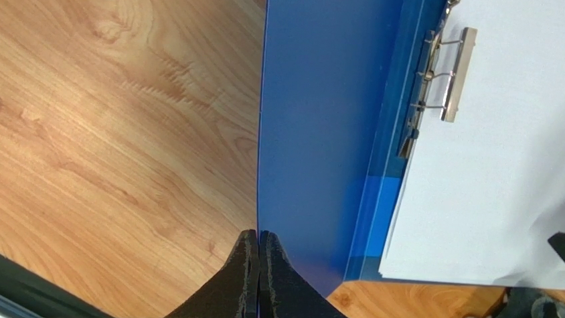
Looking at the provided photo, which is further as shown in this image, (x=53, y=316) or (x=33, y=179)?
(x=53, y=316)

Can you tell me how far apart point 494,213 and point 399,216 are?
9.8 cm

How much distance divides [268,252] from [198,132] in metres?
0.205

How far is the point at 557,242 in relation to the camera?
0.378m

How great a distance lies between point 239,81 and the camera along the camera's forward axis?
12.22 inches

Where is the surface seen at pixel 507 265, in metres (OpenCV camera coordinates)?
(0.217, 0.103, 0.421)

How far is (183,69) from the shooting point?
297 millimetres

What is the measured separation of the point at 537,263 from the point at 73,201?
1.399ft

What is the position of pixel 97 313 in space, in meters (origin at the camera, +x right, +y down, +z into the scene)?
(-0.143, 0.119, 0.320)

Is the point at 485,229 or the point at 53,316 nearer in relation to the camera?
the point at 53,316

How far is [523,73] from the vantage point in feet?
1.241

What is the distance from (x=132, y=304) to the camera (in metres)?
0.321

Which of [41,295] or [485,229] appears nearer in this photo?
[41,295]

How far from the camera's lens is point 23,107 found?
272 mm

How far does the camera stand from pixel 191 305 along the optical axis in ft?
0.268

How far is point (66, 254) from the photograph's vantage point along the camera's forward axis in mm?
299

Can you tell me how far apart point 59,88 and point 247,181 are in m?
0.143

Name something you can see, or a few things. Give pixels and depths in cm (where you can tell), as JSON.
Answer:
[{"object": "files", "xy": [531, 114], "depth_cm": 39.1}, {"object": "metal clip", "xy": [442, 73], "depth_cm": 34.6}, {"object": "folder", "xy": [320, 94]}]
